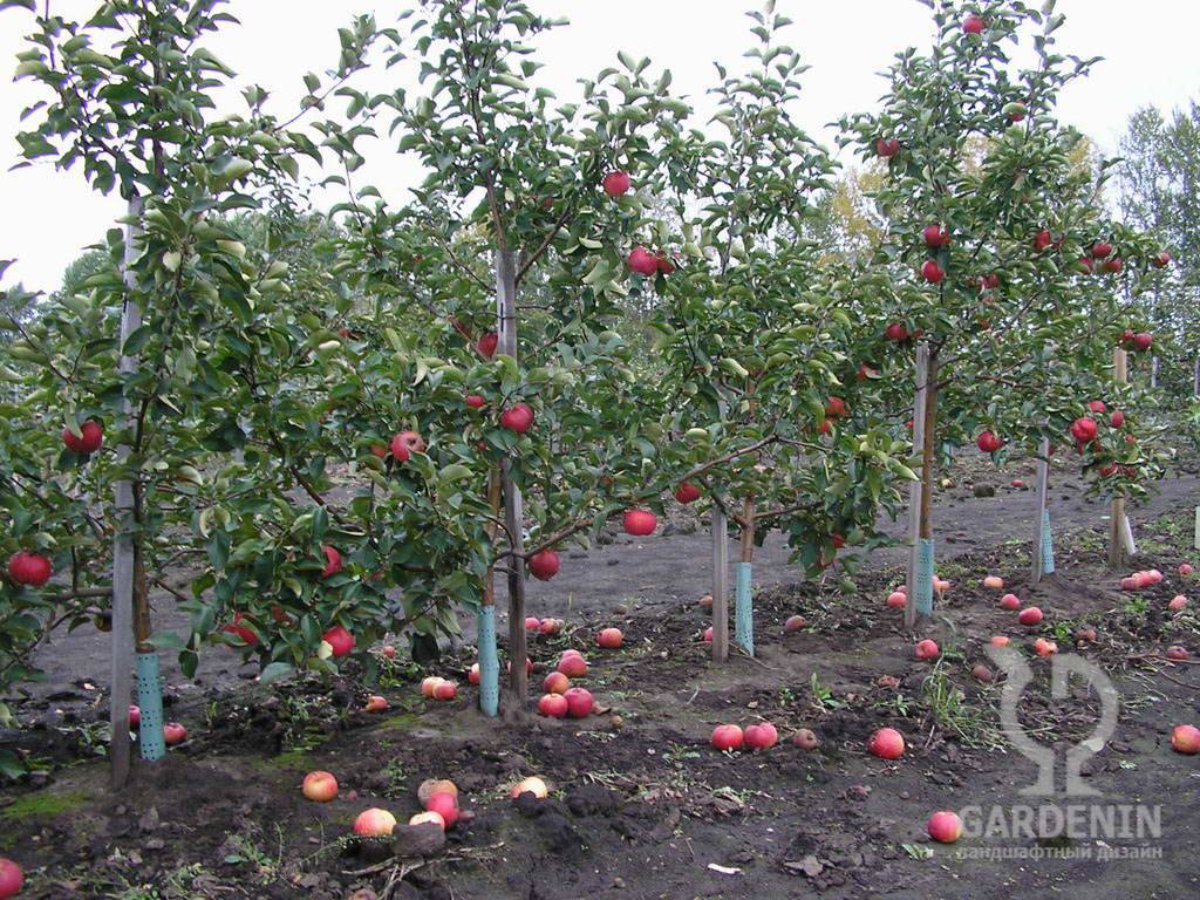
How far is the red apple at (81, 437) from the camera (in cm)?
272.7
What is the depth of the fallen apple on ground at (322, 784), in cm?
306.8
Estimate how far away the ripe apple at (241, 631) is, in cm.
274.4
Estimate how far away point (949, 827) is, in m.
2.975
